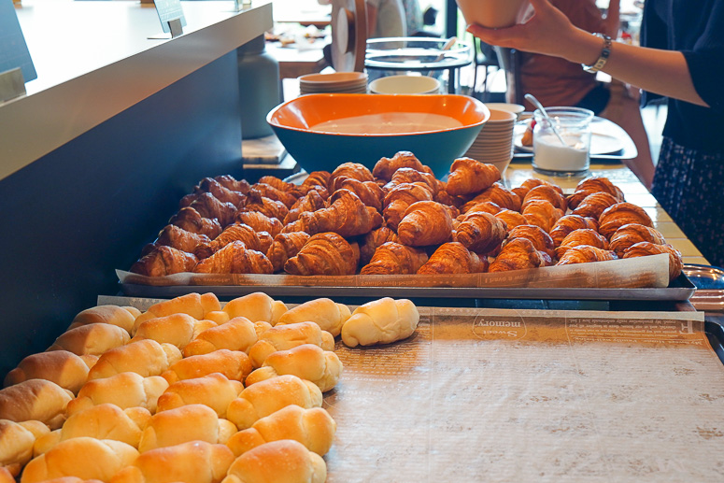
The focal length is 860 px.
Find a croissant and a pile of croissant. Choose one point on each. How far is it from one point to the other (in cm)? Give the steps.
Croissant: at (343, 216), depth ~ 91.3 cm
Pile of croissant: at (396, 222), depth ~ 94.2 cm
Difference across the image ~ 5.7 cm
Depth difference = 94.2 - 91.3 = 2.9 cm
Total distance = sqrt(difference across the image**2 + depth difference**2) = sqrt(5.7**2 + 2.9**2) = 6.4 cm
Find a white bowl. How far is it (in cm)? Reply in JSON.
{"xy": [405, 85], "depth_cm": 141.7}
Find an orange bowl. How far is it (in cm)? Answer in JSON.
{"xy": [377, 129], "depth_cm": 124.0}
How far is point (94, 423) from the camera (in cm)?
64.4
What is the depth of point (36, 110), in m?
0.591
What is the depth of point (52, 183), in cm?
78.4
